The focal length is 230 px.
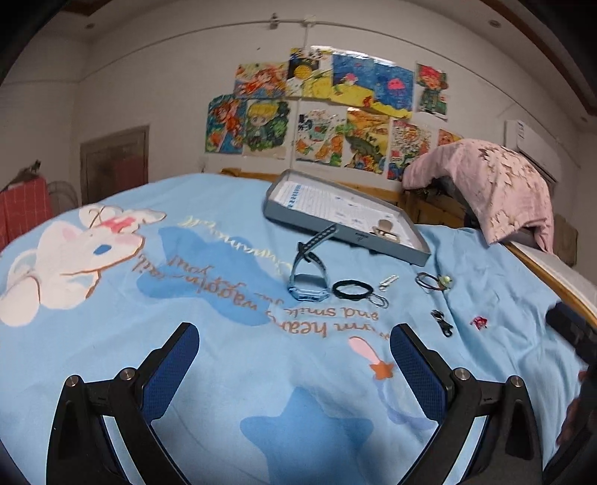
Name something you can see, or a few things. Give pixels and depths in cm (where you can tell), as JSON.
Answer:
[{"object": "black hair tie", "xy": [353, 288]}, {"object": "dark charm", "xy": [442, 322], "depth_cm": 25.1}, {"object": "green bead", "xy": [447, 279], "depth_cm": 33.0}, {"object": "blue watch", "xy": [307, 277], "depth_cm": 32.1}, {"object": "grey tray", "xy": [337, 230]}, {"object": "white clip", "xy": [388, 281], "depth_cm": 35.1}]

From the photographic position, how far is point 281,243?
382 millimetres

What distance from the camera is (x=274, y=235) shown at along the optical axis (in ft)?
1.290

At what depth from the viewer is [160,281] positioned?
8.05 inches

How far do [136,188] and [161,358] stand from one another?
0.504m

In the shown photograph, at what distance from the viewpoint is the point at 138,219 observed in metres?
0.297

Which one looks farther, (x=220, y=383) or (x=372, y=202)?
(x=372, y=202)

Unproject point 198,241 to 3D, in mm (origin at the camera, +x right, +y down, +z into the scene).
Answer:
(-130, -25, 291)

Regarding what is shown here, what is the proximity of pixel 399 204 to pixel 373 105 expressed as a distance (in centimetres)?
60.2

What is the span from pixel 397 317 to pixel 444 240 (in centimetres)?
37.0

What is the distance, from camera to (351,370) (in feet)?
0.609

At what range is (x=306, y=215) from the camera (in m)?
0.396

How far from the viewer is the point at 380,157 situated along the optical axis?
3.804 ft

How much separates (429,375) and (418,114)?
1470mm

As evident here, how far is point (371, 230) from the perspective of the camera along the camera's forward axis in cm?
48.9

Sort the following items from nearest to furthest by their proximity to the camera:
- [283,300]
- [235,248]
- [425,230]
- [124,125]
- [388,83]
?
[283,300]
[235,248]
[425,230]
[388,83]
[124,125]

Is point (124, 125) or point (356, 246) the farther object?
point (124, 125)

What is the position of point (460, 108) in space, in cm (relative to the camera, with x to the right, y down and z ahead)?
(105.9, -96.6, 93.1)
